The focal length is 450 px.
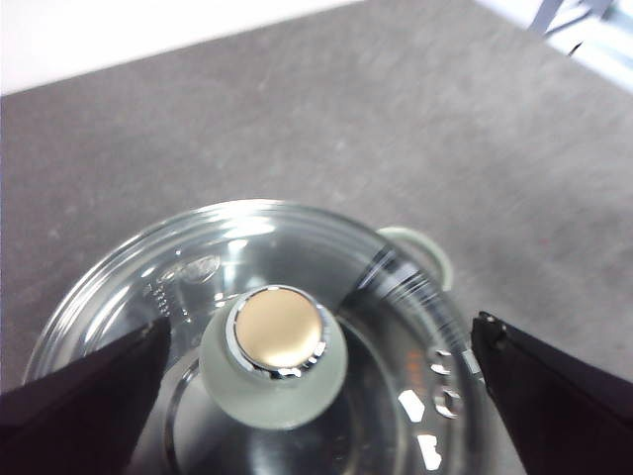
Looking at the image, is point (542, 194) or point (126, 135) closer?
point (126, 135)

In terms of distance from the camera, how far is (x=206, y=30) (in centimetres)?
68.6

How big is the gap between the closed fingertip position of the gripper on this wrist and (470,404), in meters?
0.167

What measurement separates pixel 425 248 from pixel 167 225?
0.624ft

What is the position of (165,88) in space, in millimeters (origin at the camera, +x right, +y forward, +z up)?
(-210, 599, 198)

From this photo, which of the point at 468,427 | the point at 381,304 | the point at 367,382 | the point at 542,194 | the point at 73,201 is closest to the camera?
the point at 468,427

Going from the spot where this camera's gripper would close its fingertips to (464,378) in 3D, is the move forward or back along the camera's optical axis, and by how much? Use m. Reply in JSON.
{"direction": "forward", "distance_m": 0.136}

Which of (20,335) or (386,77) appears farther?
(386,77)

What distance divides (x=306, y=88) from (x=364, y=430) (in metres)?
0.480

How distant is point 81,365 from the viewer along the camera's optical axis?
98 millimetres

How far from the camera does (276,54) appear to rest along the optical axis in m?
0.696

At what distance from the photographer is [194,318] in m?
0.314

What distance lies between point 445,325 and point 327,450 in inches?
5.24

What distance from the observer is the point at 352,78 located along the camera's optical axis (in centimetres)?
68.3

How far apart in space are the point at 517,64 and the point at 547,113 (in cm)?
13.5

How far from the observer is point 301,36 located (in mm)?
744

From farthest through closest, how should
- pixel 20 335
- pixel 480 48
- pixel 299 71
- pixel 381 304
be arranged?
1. pixel 480 48
2. pixel 299 71
3. pixel 20 335
4. pixel 381 304

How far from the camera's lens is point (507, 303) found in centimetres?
46.6

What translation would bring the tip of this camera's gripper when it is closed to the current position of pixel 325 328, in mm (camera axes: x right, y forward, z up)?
(1, 85, -17)

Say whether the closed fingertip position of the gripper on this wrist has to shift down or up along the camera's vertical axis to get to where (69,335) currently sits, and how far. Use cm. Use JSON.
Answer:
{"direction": "down", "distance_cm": 2.7}

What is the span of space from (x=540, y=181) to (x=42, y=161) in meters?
0.597

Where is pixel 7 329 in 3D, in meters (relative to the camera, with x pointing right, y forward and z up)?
(-0.265, 0.377, -0.076)

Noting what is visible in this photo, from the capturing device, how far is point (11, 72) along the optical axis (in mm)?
529

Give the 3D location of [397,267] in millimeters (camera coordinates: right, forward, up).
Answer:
(51, 313, -21)

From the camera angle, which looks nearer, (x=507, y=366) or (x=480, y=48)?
(x=507, y=366)

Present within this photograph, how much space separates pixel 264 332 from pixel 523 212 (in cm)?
44.7

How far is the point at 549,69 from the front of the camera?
2.551 feet
